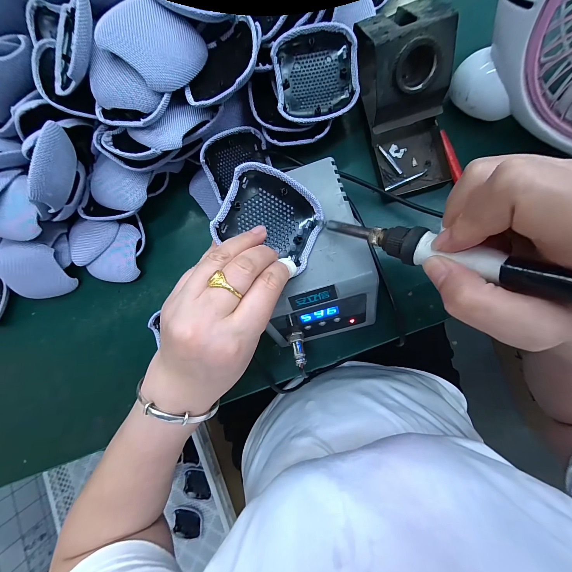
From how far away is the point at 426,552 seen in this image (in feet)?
0.493

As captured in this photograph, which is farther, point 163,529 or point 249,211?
point 163,529

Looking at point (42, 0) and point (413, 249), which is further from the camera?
point (42, 0)

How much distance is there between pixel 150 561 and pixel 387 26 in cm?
51.0

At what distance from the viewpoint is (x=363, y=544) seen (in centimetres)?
16.4

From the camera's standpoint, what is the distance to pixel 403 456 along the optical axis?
0.665 feet

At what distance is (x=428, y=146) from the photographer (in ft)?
0.931

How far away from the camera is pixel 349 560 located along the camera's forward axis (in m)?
0.160

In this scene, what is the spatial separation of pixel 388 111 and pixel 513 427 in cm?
49.8

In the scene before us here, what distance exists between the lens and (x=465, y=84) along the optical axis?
0.826 ft

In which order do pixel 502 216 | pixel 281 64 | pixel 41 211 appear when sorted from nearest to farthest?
pixel 502 216 → pixel 281 64 → pixel 41 211

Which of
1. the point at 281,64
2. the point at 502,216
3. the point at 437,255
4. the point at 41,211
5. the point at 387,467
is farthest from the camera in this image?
the point at 41,211

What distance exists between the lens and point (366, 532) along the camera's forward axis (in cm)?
16.8

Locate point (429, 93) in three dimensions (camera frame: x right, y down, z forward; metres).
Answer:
(0.136, -0.182, 0.239)

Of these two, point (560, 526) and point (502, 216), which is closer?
point (502, 216)

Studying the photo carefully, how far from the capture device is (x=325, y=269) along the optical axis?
212 millimetres

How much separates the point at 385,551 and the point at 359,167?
0.342 m

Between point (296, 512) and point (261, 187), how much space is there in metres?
0.254

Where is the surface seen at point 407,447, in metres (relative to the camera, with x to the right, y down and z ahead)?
(0.102, 0.136, 0.212)

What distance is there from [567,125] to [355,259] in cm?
23.7

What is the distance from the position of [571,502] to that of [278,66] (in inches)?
16.84

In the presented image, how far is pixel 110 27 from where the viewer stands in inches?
8.39

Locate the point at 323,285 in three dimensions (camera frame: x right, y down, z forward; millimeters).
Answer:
(31, 0, 211)
